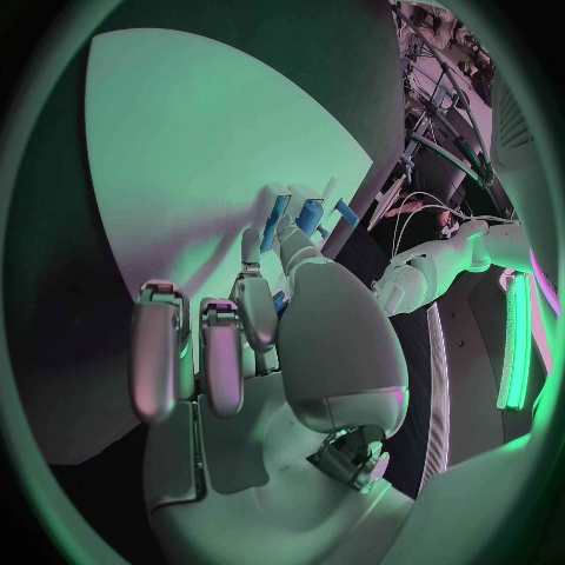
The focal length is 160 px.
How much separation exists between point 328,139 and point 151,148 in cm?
14.4

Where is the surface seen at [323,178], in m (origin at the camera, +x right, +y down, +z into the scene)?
(0.052, -0.095, 0.164)

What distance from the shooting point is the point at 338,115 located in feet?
0.36

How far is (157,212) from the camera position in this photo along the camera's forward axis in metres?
0.07

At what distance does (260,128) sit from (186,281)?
4.13 inches

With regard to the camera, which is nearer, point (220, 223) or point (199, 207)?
point (199, 207)

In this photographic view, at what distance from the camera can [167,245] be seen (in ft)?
0.27

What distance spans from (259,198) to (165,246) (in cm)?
7.5

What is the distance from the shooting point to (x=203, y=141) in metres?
0.06

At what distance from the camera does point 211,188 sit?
0.273 feet

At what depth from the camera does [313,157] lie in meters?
0.13

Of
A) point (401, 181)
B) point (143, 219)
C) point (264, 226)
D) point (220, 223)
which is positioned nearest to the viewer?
point (143, 219)

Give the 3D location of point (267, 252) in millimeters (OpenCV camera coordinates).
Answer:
(-12, -28, 189)

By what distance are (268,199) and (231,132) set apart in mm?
55

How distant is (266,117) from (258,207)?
59 mm

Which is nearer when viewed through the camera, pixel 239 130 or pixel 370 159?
pixel 239 130

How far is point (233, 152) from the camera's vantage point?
0.254ft

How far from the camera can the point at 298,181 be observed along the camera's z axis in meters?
0.14

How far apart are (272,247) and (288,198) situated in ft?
0.17

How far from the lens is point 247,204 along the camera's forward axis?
0.11 metres

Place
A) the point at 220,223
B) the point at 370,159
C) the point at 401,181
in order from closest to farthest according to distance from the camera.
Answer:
the point at 220,223 → the point at 370,159 → the point at 401,181

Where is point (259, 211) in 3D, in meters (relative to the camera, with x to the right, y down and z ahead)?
(-0.015, -0.048, 0.128)

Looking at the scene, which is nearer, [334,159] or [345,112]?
[345,112]
